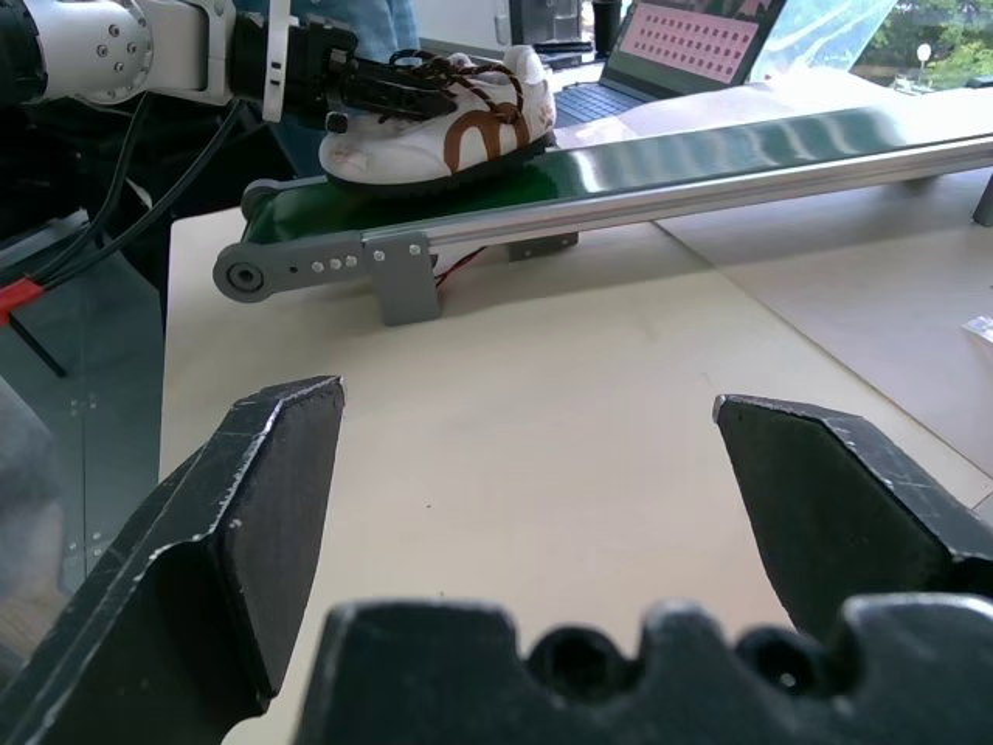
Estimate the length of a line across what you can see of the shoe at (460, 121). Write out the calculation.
Physical size ≈ 13.1 cm
Opposite edges: (350, 126), (554, 117)
Size in pixels = sqrt((554 - 350)^2 + (126 - 117)^2) = 204 px
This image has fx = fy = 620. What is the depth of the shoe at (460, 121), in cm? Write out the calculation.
Depth = focal length * physical size / size in pixels = 620 * 13.1 / 204 = 39.8 cm
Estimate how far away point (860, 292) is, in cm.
39.8
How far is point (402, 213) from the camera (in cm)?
38.4
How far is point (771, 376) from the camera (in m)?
0.340
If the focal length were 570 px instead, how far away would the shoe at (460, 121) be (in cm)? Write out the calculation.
Depth = focal length * physical size / size in pixels = 570 * 13.1 / 204 = 36.6 cm
